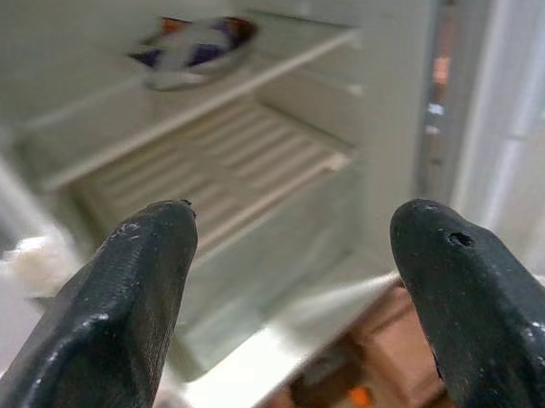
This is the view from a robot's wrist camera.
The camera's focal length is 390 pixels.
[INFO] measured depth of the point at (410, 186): 55.6 cm.
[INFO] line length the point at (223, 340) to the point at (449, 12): 51.2 cm.
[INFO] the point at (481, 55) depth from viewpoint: 38.4 cm.
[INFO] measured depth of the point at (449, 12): 38.1 cm.
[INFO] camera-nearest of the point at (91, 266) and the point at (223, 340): The point at (91, 266).
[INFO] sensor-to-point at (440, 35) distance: 40.0 cm.
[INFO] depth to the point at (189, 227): 9.8 cm.
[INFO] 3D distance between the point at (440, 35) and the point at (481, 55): 4.5 cm.
